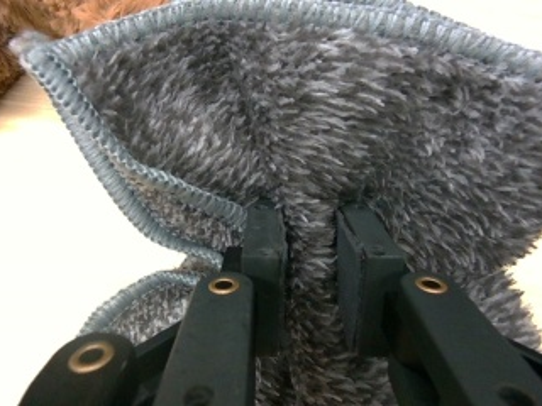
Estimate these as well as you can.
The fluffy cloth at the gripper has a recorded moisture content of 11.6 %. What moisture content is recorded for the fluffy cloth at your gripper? Its recorded moisture content is 11.6 %.
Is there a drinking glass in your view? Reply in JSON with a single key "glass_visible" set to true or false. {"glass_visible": false}
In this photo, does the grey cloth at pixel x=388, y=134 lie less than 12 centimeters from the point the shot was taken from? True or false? True
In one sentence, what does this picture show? It shows a plush grey cloth with stitched edges gathered between the black fingers of a gripper, over a bright surface.
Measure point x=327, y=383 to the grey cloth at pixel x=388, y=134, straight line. 7.3 centimeters
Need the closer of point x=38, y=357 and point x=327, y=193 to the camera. Point x=327, y=193
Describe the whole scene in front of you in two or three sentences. A fluffy grey cloth with a stitched blue-grey border is bunched up between the two dark fingers of my gripper. The surface behind it is very bright, almost white. Something brown and furry is partly visible in the top left corner.
